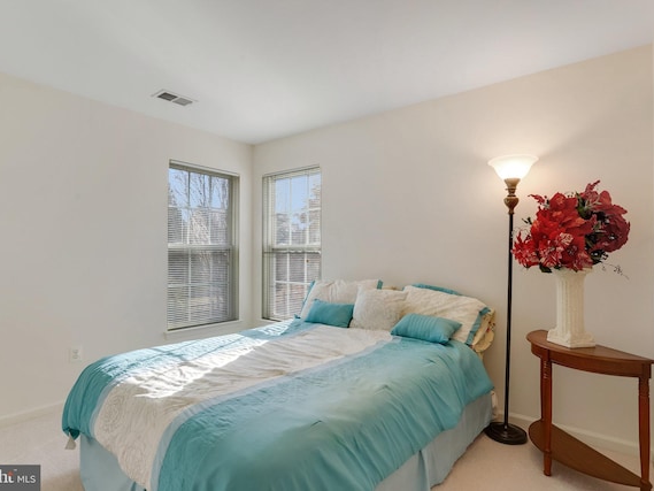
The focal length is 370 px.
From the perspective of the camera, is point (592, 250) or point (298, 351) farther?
point (298, 351)

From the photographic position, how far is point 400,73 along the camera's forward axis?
2.65 metres

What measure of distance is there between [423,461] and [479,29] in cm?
234

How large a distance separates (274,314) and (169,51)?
2.91m

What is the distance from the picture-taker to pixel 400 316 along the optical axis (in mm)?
2845

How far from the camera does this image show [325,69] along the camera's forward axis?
261 cm

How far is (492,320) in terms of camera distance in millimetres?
2730

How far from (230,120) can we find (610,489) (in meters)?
3.89

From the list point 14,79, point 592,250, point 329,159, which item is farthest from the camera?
point 329,159

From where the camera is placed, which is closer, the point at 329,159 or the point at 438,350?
the point at 438,350

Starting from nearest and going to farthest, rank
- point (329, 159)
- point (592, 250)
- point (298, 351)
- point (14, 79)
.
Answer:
1. point (592, 250)
2. point (298, 351)
3. point (14, 79)
4. point (329, 159)

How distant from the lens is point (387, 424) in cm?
155

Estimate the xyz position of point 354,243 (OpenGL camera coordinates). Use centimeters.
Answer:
(27, 2, -359)

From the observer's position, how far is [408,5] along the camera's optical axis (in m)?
1.92

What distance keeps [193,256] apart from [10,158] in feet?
5.71

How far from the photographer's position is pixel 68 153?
303 centimetres

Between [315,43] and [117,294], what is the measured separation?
8.86ft

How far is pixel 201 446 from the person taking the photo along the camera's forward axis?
127 centimetres

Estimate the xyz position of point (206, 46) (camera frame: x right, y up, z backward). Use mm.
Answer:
(-758, 1252, -2313)

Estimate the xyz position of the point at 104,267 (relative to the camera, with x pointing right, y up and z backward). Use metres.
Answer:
(-1.96, -0.19, -3.24)

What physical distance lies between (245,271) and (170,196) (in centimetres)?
122

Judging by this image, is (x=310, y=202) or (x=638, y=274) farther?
(x=310, y=202)

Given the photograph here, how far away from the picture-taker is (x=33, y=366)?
9.26ft
